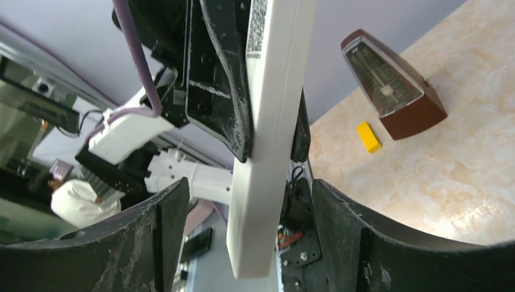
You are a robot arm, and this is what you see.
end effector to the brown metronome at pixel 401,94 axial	25.7 centimetres.
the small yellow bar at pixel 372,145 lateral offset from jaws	22.8 centimetres to the right.
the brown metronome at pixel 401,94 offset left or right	23.8 centimetres to the right.
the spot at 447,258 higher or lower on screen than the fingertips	Lower.
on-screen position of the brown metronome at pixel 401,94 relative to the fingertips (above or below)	Above.
